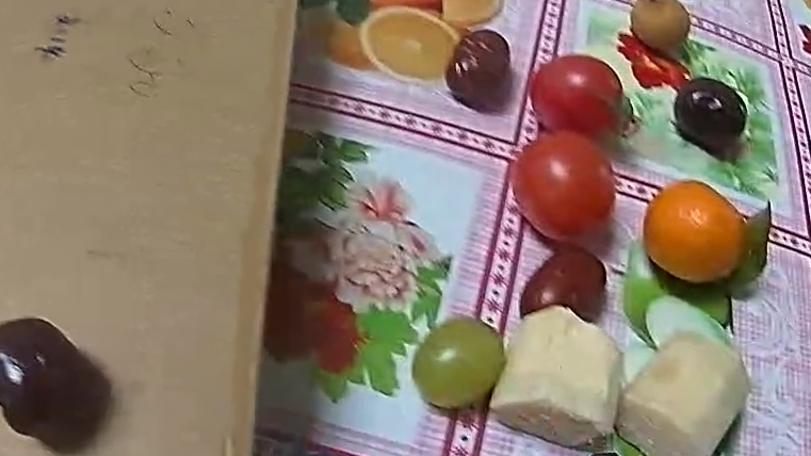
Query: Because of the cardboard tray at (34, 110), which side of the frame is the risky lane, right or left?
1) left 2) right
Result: 1)
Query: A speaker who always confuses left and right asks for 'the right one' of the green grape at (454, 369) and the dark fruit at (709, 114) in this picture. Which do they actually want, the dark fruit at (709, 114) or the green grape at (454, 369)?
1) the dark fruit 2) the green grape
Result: 2)
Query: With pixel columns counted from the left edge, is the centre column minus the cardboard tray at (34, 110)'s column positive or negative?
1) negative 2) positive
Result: 2)
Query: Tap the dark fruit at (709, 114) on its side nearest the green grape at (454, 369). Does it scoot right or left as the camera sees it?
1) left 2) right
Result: 2)
